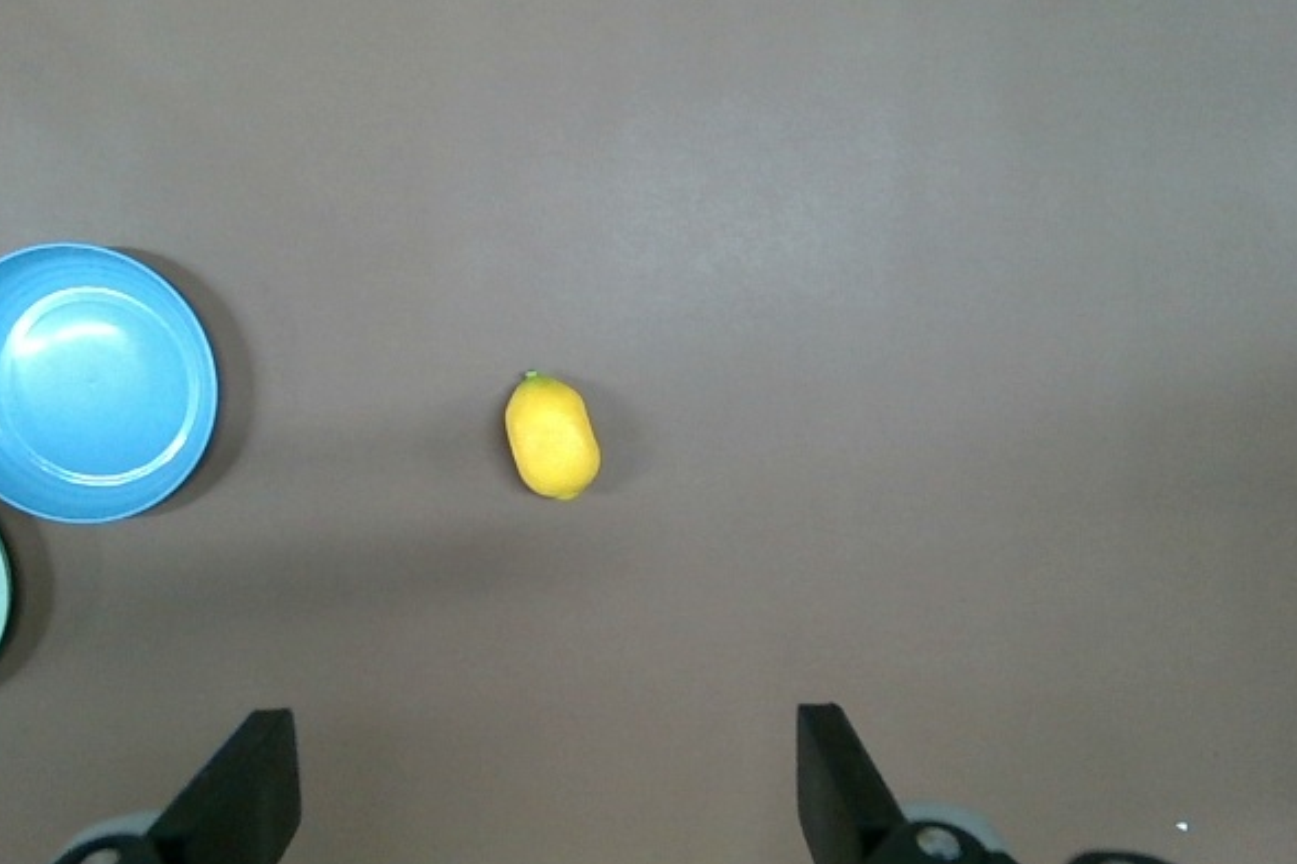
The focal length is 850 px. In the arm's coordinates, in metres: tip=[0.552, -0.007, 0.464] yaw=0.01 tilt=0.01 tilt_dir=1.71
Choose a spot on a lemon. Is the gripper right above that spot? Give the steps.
Lemon: pixel (552, 442)
Spot straight below the gripper: (584, 431)
Error right in the picture ≈ -0.021 m
Error up in the picture ≈ -0.007 m
Picture right, in the arm's axes = (cos(yaw), sin(yaw)) = (cos(0.01), sin(0.01)) = (1.000, 0.010)
Picture up, in the arm's axes = (-sin(yaw), cos(yaw)) = (-0.010, 1.000)
Move = error right · picture right + error up · picture up = -0.021 · (1.000, 0.010) + (-0.007) · (-0.010, 1.000) = (-0.021, -0.007) m
Goal = tip + move = (0.552, -0.007) + (-0.021, -0.007) = (0.531, -0.014) m
Distance to move = √((-0.021)² + (-0.007)²) = 0.022 m
Lined up (within 0.02 m)? 0.022 ≥ 0.02, so no
